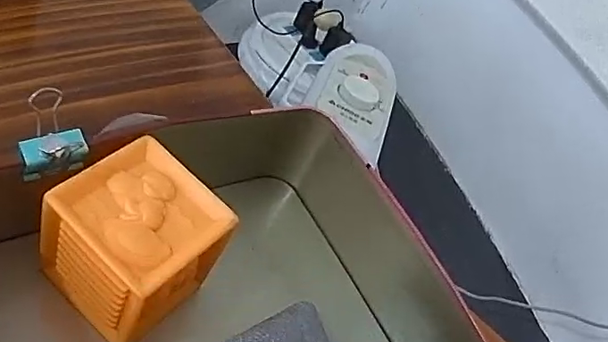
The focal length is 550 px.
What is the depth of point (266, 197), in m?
0.292
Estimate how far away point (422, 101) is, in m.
1.262
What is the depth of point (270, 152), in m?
0.277
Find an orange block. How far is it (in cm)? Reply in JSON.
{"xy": [133, 231], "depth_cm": 19.2}
